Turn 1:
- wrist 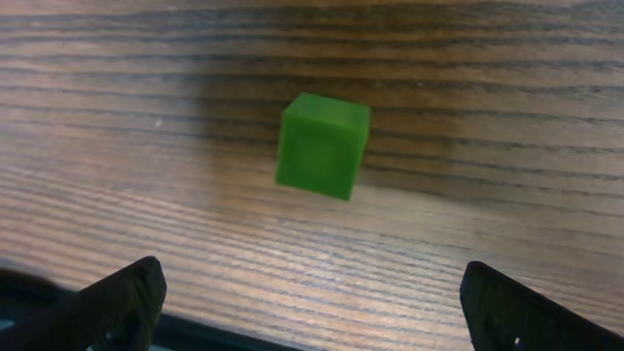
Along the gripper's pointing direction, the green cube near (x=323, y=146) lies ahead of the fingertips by 2.2 cm.
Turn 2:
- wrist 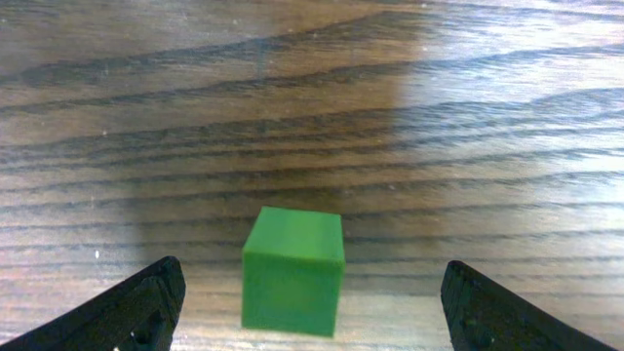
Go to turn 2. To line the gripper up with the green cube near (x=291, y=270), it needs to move 0.5 cm to the left.
